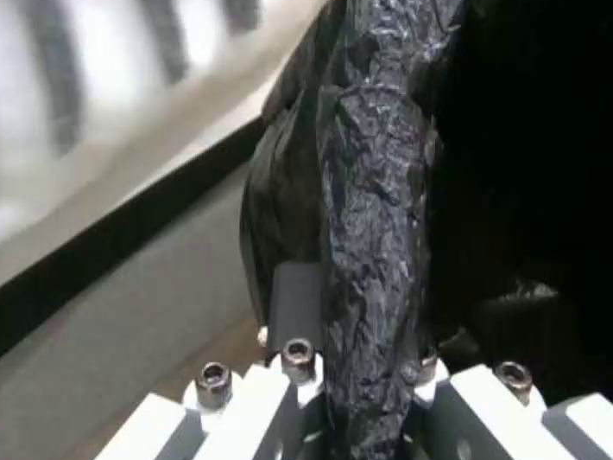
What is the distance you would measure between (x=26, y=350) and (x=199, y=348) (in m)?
0.208

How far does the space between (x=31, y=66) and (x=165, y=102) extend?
7.0 centimetres

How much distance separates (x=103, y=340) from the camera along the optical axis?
38.7 cm

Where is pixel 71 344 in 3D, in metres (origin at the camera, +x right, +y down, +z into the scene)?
(-0.204, 0.075, 0.359)

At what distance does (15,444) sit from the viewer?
0.371 m

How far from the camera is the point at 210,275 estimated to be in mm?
457

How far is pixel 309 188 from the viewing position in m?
0.134

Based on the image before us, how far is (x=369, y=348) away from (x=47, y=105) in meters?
0.177

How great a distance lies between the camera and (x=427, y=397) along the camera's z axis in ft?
0.314

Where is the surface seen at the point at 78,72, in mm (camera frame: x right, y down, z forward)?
(-108, -56, 199)

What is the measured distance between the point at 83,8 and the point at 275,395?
0.178 metres

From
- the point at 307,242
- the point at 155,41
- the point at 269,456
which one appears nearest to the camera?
the point at 269,456

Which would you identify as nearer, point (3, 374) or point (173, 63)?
point (173, 63)

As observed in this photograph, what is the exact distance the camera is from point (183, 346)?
19.12 inches

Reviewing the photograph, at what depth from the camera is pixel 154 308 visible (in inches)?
16.47

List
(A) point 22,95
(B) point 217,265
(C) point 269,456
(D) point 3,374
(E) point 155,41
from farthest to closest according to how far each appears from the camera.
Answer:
(B) point 217,265 → (D) point 3,374 → (E) point 155,41 → (A) point 22,95 → (C) point 269,456

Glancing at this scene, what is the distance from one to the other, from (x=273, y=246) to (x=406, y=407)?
0.248 feet

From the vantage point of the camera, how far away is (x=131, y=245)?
14.19 inches

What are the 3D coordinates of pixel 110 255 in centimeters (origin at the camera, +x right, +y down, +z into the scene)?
(-16.3, 1.6, 34.7)

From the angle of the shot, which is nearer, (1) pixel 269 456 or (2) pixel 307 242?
(1) pixel 269 456

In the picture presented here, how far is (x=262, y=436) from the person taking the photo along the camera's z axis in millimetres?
79

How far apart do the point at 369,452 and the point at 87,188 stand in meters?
0.198

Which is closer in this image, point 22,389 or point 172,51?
point 172,51
